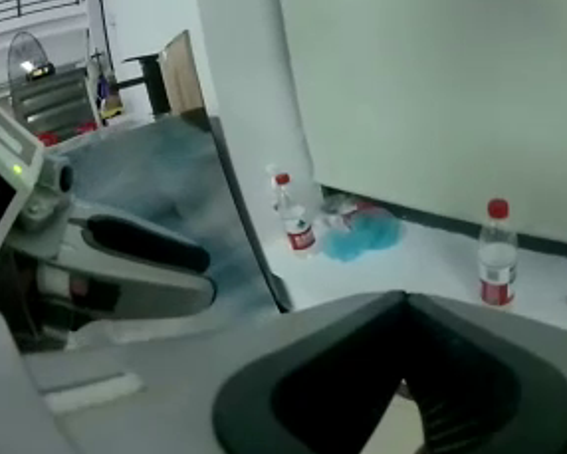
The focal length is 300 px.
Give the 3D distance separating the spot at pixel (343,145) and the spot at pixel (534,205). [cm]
About 47.5 cm, straight-line.
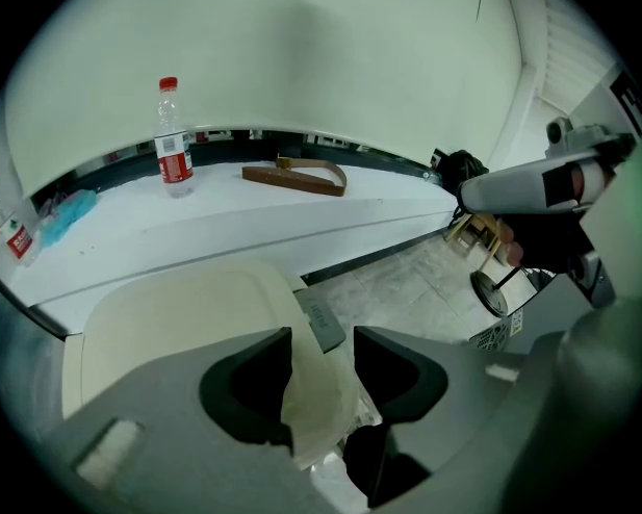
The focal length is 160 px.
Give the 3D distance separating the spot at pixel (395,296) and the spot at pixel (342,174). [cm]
About 58.2 cm, straight-line.
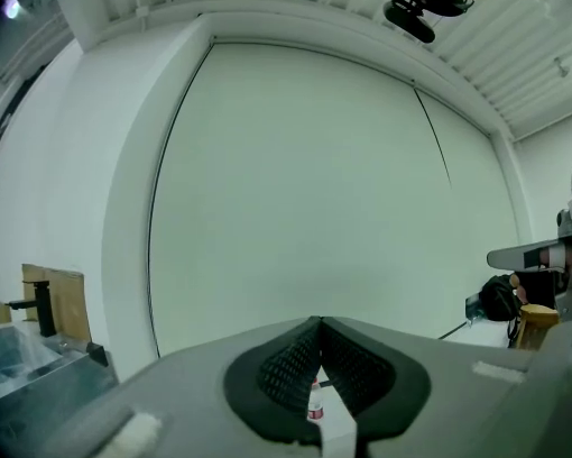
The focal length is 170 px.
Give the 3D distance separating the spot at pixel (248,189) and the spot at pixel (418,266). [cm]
About 90.7 cm, straight-line.
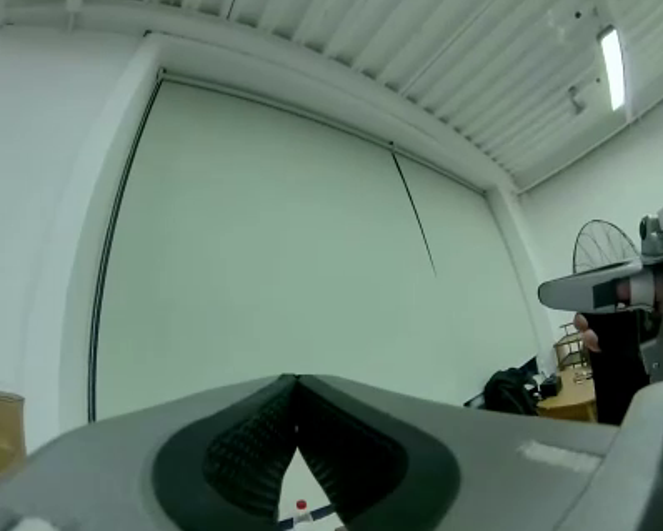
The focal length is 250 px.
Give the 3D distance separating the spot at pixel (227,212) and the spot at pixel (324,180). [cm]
About 62.4 cm, straight-line.
